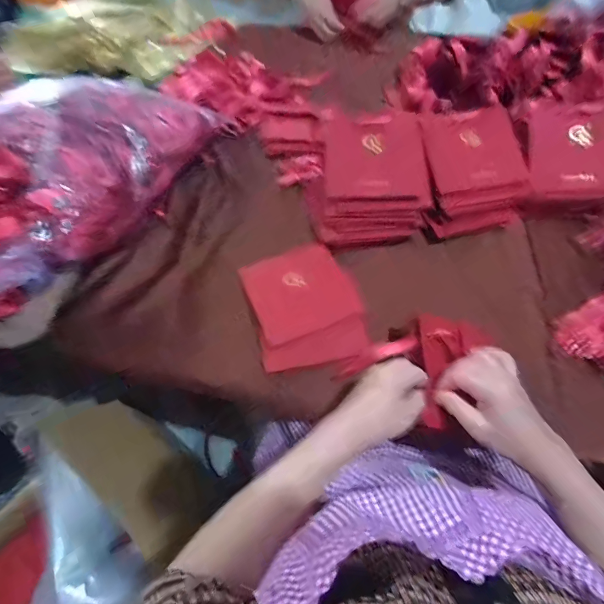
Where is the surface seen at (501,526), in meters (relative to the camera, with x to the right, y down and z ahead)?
(0.152, 0.171, 0.270)

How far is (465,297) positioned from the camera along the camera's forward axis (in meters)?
0.512

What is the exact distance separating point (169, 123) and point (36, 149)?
195mm

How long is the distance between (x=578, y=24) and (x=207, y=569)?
1523 mm

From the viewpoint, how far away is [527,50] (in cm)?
65.3

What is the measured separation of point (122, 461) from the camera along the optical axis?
65.9 centimetres

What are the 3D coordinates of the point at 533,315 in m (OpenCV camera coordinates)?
(0.334, 0.020, 0.506)

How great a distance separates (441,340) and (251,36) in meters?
1.016

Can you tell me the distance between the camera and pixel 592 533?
302mm

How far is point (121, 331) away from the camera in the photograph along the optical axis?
0.534 m

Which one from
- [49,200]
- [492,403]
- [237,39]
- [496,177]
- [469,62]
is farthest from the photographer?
[237,39]

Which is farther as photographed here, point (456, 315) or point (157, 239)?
point (157, 239)

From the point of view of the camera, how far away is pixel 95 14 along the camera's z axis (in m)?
0.860

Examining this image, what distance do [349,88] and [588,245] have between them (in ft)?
2.425

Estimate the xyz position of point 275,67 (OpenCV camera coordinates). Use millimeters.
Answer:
(-79, -692, 1037)

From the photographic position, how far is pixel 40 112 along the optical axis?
507 millimetres

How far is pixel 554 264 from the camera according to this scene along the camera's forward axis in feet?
1.768

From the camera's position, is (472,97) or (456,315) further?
(472,97)

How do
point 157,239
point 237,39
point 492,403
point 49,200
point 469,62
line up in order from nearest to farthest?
point 492,403 → point 49,200 → point 157,239 → point 469,62 → point 237,39

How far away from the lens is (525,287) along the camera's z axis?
0.525 meters

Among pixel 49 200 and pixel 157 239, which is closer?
pixel 49 200

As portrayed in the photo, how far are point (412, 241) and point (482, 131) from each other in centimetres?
19.7

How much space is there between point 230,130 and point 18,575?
989 mm
